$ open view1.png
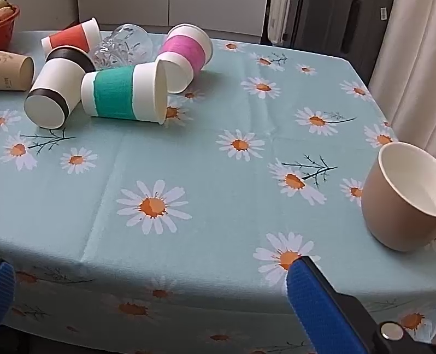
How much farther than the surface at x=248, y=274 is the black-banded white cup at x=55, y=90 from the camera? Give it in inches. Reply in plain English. Approximately 2.7 inches.
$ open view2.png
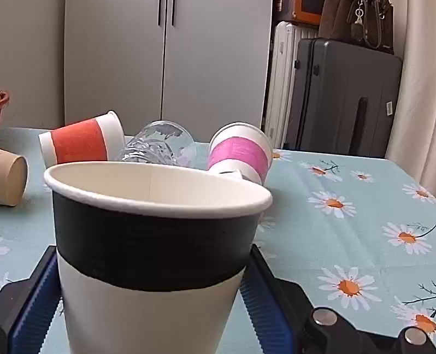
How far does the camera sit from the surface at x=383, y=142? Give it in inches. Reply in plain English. Estimated at 47.2 inches.
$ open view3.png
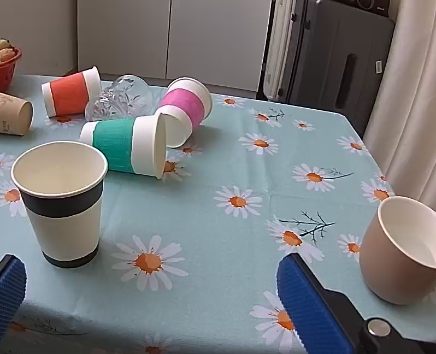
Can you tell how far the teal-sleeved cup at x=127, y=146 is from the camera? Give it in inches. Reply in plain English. Estimated at 13.9 inches.
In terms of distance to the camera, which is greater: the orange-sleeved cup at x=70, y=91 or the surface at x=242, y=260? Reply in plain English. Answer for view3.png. Farther: the orange-sleeved cup at x=70, y=91
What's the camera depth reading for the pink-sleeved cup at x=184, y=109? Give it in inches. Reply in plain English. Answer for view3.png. Its depth is about 17.3 inches.
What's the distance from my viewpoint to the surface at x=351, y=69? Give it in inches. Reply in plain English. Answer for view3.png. It's roughly 46.7 inches from the lens.
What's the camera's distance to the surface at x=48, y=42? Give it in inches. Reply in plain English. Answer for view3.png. 53.0 inches.
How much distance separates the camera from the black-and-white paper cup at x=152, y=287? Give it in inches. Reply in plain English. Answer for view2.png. Close to 3.2 inches.
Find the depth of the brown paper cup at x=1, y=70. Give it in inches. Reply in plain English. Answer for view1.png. Its depth is about 14.9 inches.
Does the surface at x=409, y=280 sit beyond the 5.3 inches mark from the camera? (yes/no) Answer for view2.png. Yes
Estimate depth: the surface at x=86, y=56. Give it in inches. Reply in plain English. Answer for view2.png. 57.9 inches.
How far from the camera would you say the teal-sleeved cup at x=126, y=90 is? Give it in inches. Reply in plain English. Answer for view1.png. Its depth is about 13.7 inches.
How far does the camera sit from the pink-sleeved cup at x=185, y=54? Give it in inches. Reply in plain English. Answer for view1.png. The camera is 16.8 inches from the pink-sleeved cup at x=185, y=54.
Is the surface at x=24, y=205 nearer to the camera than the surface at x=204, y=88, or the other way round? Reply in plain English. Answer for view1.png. The surface at x=24, y=205 is closer.
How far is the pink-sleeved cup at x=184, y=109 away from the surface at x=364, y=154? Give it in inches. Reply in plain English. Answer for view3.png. Close to 12.5 inches.
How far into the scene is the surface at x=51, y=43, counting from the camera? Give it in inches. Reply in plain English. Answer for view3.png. Somewhere near 54.4 inches.
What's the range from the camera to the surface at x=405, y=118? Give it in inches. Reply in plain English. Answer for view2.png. It's 43.3 inches away.
